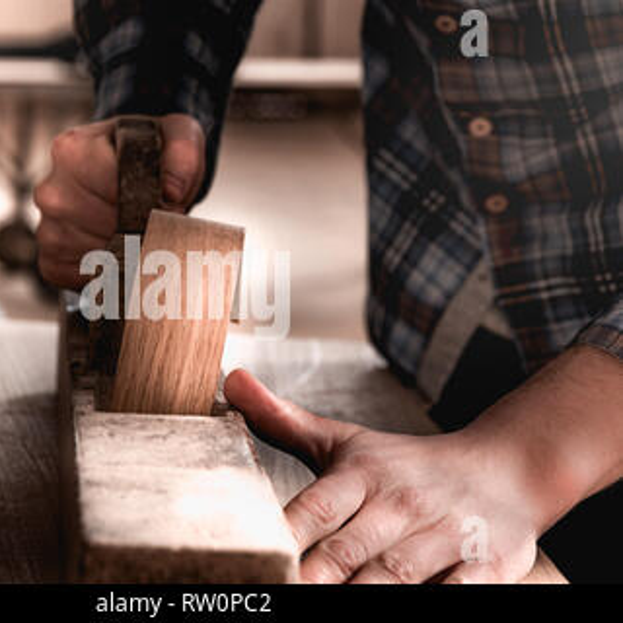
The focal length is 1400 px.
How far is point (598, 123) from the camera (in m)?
0.652
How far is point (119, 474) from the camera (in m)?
0.427
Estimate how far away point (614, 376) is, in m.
0.512
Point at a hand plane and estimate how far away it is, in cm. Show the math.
Pixel: (160, 409)
Edges: (137, 117), (176, 581)
Apparent size = √((176 − 137)² + (581 − 117)²) = 466 px
Actual size ≈ 15.0 cm
Depth = focal length × actual size ÷ apparent size = 1400 × 15.0 ÷ 466 = 45.1 cm
